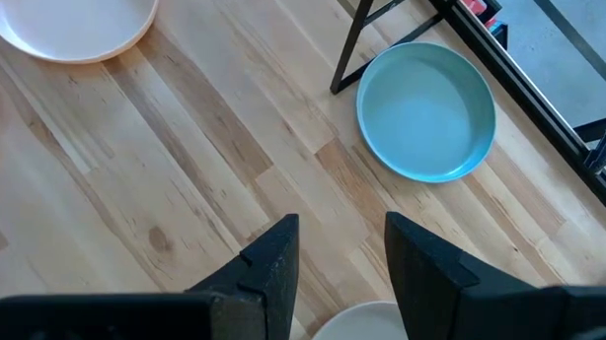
What's the camera's distance to pixel (x=248, y=124)?
(1) 1165 mm
(2) 227 mm
(3) 675 mm
(4) 391 mm
Answer: (4)
Find the distance between pixel (x=295, y=81) and the camera.
(1) 99 mm
(2) 201 mm
(3) 408 mm
Answer: (3)
does the camera sit more than 480 mm from pixel (x=116, y=223)
(1) No
(2) Yes
Answer: (1)
Depth to pixel (x=507, y=129), please.
(1) 910 mm
(2) 427 mm
Answer: (2)
